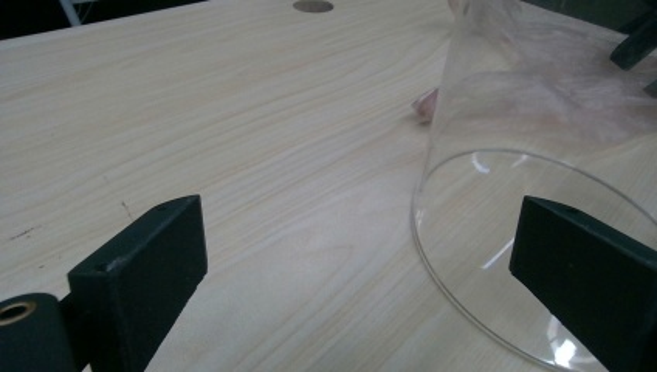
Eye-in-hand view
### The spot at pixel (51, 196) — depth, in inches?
7.3 in

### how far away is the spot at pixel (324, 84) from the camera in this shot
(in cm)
28.2 cm

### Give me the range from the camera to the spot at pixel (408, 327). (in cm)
14.4 cm

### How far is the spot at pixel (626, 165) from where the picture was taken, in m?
0.225 m

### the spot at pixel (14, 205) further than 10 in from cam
No

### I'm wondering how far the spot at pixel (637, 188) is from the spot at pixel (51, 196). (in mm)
350 mm

